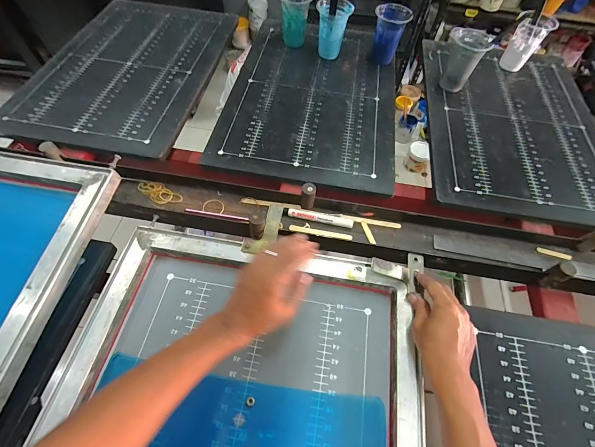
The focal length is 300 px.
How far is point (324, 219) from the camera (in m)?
0.539
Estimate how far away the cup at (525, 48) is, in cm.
79.4
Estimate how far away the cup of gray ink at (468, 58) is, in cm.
74.0
